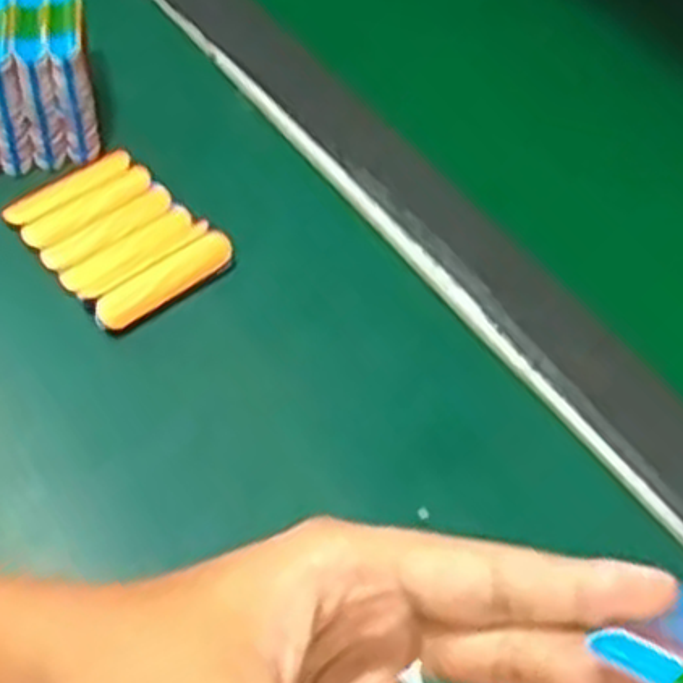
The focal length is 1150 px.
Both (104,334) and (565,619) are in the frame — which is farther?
(104,334)

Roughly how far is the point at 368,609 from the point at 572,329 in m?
0.27

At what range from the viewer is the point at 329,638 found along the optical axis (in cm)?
31.2

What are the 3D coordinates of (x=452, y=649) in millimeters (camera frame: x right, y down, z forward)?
(28, 79, 314)

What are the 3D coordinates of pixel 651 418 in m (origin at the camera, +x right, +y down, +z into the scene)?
(0.142, 0.034, 0.566)

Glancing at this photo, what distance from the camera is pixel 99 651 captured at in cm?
30.6

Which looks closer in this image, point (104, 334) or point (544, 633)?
point (544, 633)

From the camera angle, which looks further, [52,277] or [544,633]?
[52,277]

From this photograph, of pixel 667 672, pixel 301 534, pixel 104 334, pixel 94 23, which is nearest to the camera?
pixel 667 672

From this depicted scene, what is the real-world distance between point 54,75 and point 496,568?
0.988 ft

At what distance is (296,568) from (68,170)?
26.3 cm

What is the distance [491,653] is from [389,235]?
0.744 feet

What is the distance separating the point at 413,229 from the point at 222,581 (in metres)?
0.22

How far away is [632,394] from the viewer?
1.862 feet

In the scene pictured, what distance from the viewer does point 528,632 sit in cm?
30.9

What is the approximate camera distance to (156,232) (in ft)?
1.58

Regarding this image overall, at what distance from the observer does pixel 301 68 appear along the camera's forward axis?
57.7cm

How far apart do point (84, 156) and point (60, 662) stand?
266 mm

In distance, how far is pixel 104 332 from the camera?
451 mm

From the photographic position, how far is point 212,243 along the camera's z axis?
472mm

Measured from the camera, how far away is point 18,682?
0.30 metres

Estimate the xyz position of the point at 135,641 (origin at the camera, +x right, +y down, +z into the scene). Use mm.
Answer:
(-55, 79, 306)

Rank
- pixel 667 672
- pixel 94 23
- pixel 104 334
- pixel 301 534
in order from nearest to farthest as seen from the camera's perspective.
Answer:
1. pixel 667 672
2. pixel 301 534
3. pixel 104 334
4. pixel 94 23
